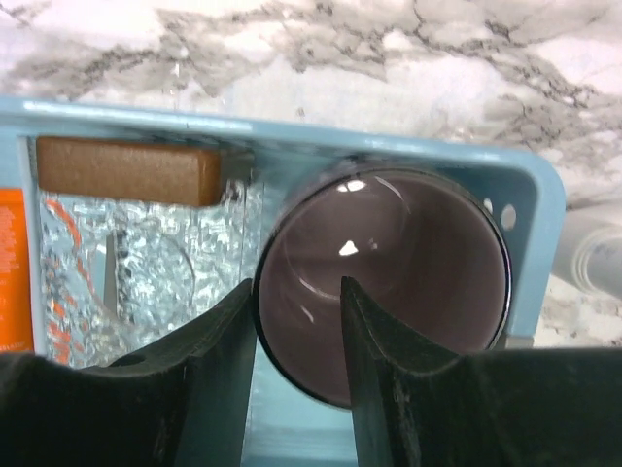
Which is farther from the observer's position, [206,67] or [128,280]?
[128,280]

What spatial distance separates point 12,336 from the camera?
198mm

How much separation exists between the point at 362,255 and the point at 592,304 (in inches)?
5.86

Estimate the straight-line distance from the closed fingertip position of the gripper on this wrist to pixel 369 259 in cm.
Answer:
7.1

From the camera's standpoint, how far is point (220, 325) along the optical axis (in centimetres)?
9.5

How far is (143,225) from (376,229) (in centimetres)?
12.6

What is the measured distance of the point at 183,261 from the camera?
211mm

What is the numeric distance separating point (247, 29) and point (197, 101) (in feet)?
0.142

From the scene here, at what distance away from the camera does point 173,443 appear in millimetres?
64

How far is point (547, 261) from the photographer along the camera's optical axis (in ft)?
0.432

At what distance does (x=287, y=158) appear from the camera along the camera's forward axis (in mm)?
198

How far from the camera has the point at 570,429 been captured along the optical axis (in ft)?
0.096

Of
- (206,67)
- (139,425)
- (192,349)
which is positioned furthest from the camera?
(206,67)

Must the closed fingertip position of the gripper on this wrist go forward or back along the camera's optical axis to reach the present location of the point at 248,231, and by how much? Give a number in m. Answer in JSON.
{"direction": "forward", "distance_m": 0.059}

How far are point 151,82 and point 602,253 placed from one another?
226 mm

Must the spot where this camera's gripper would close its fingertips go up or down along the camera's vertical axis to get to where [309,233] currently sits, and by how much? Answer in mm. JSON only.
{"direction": "up", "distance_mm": 21}

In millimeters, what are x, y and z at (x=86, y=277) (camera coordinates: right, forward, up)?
(-127, 211, -23)

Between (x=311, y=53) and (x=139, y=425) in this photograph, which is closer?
(x=139, y=425)

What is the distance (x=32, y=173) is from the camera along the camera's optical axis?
19.2 centimetres

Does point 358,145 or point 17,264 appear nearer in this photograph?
point 358,145

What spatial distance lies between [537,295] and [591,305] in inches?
5.25

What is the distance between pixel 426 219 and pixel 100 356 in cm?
20.1

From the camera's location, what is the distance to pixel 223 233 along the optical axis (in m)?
0.208

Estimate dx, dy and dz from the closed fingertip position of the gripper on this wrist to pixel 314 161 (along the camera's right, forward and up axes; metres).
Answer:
(0.006, 0.050, 0.058)

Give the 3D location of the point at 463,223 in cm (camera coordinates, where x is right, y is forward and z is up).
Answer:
(5.7, 14.6, 0.5)

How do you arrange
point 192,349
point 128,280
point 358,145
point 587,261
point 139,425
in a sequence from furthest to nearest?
point 128,280
point 587,261
point 358,145
point 192,349
point 139,425

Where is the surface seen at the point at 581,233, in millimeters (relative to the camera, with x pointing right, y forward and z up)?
(124, 174, 1)
